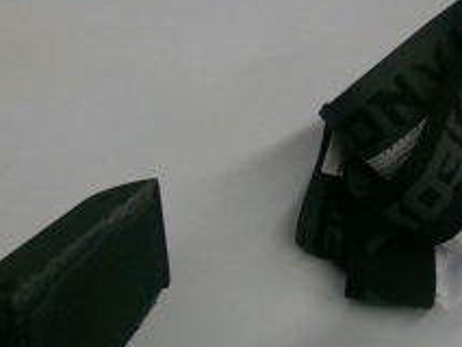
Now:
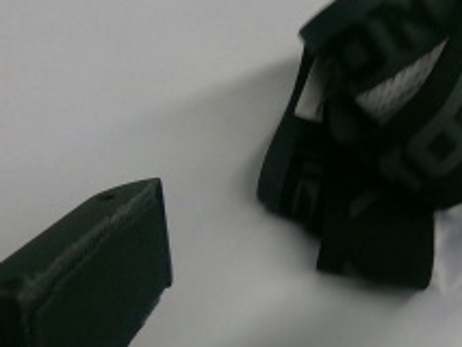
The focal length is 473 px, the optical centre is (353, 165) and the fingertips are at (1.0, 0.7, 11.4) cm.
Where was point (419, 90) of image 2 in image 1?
[410, 154]
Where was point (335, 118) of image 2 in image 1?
[351, 176]
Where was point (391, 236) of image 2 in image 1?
[401, 267]
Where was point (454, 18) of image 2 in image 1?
[433, 98]
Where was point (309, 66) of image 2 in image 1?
[329, 135]
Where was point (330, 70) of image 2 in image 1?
[345, 141]
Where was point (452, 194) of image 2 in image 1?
[442, 232]
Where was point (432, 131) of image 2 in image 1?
[421, 185]
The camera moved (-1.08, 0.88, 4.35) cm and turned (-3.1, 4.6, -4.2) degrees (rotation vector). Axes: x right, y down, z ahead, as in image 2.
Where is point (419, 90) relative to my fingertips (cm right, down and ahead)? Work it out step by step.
Match in image 1: (410, 154)
Lens distortion: small
With the camera's turn undone = (410, 154) rotated by (3.1, -4.6, 4.2) degrees = (373, 131)
Parallax in x = 373 - 419 = -46 px
Pixels from centre = 373 - 353 = 20 px
Depth = (focal length * move right - pixels from centre * move ahead) / parallax = (473 * (-1.08) - 20 * 4.35) / (-46) = (-510.84 - 87) / (-46) = -597.84 / (-46) = 13.0 cm
Right of the camera = (x - centre x) * depth / focal length = (419 - 353) * 13.0 / 473 = 1.8 cm
Down from the camera = (y - centre y) * depth / focal length = (90 - 165) * 13.0 / 473 = -2.1 cm
From the fingertips = (right, down, depth) - fingertips = (1.8, -2.1, 13.0) - (1.0, 0.7, 11.4) = (0.8, -2.8, 1.6) cm
Between the fingers? no
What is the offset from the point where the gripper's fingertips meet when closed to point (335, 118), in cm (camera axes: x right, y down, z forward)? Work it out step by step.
Match in image 1: (351, 176)
Lens distortion: small
With the camera's turn undone = (351, 176) rotated by (3.1, -4.6, 4.2) degrees = (313, 149)
Parallax in y = 149 - 118 = 31 px
Pixels from centre = 149 - 165 = -16 px
Depth = (focal length * move down - pixels from centre * move ahead) / parallax = (473 * 0.88 - (-16) * 4.35) / 31 = (416.24 - (-69.6)) / 31 = 485.84 / 31 = 15.7 cm
Right of the camera = (x - centre x) * depth / focal length = (335 - 353) * 15.7 / 473 = -0.6 cm
Down from the camera = (y - centre y) * depth / focal length = (118 - 165) * 15.7 / 473 = -1.6 cm
From the fingertips = (right, down, depth) - fingertips = (-0.6, -1.6, 15.7) - (1.0, 0.7, 11.4) = (-1.6, -2.3, 4.3) cm
Between the fingers? no
